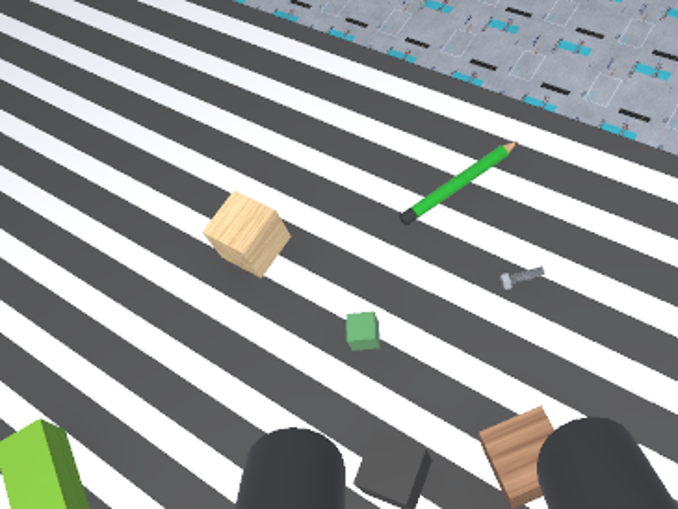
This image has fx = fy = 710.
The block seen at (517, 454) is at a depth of 36.5 cm.
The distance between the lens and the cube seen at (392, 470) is 38.1 cm.
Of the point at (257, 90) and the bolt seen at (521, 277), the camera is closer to the bolt seen at (521, 277).
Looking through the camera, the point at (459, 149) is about 50.1 cm away.
